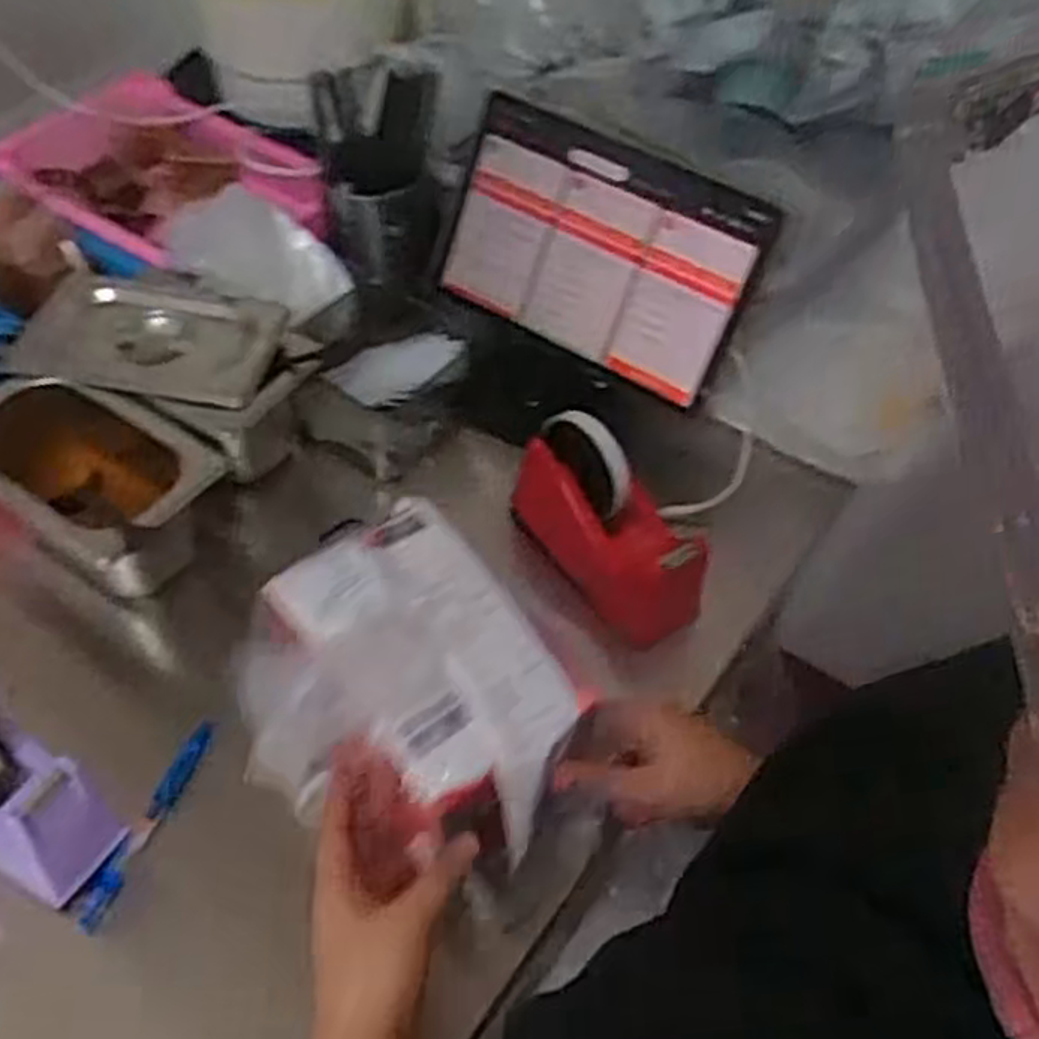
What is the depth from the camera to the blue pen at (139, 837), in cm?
62.0
